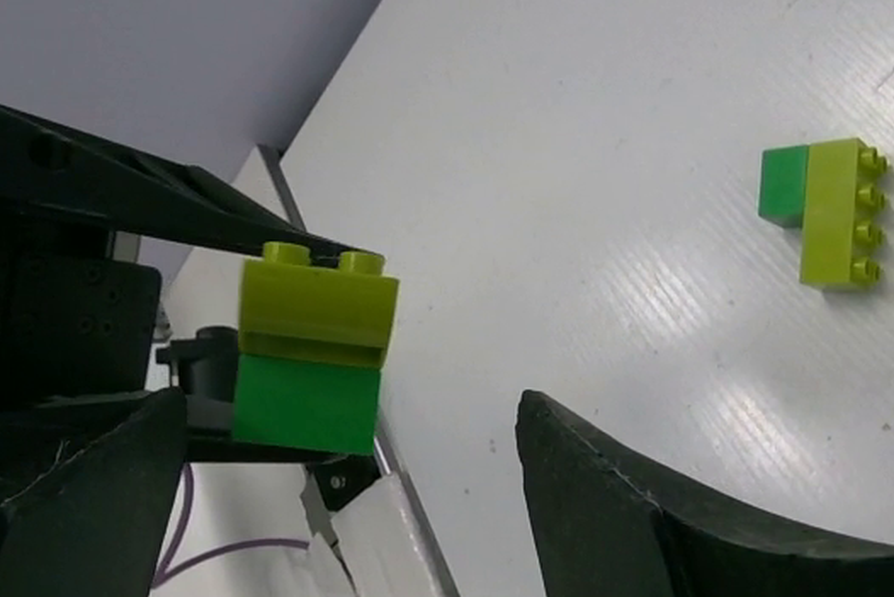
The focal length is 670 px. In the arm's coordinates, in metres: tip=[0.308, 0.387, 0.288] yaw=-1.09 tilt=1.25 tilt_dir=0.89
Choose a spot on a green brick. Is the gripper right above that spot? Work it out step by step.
Green brick: at (316, 407)
Where the gripper would land: (791, 425)
Error right in the picture ≈ -0.005 m
Error up in the picture ≈ -0.001 m
Picture right, in the arm's axes = (cos(yaw), sin(yaw)) = (cos(-1.09), sin(-1.09)) = (0.462, -0.887)
Picture up, in the arm's axes = (-sin(yaw), cos(yaw)) = (0.887, 0.462)
Move = error right × picture right + error up × picture up = -0.005 × (0.462, -0.887) + (-0.001) × (0.887, 0.462) = (-0.003, 0.004) m
New position = tip + move = (0.308, 0.387) + (-0.003, 0.004) = (0.305, 0.391) m
Distance to move = √((-0.003)² + 0.004²) = 0.005 m
Lined up (within 0.02 m)? 0.005 < 0.02, so yes
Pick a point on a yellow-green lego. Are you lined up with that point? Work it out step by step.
Yellow-green lego: at (305, 313)
Where the gripper would land: (791, 425)
Error right in the picture ≈ 0.006 m, ignoring height (the point only appears left of the landing spot because of the viewpoint)
Error up in the picture ≈ 0.017 m
Picture right, in the arm's axes = (cos(yaw), sin(yaw)) = (cos(-1.09), sin(-1.09)) = (0.462, -0.887)
Picture up, in the arm's axes = (-sin(yaw), cos(yaw)) = (0.887, 0.462)
Move = error right × picture right + error up × picture up = 0.006 × (0.462, -0.887) + 0.017 × (0.887, 0.462) = (0.018, 0.003) m
New position = tip + move = (0.308, 0.387) + (0.018, 0.003) = (0.326, 0.390) m
Distance to move = √(0.018² + 0.003²) = 0.018 m
Lined up (within 0.02 m)? 0.018 < 0.02, so yes
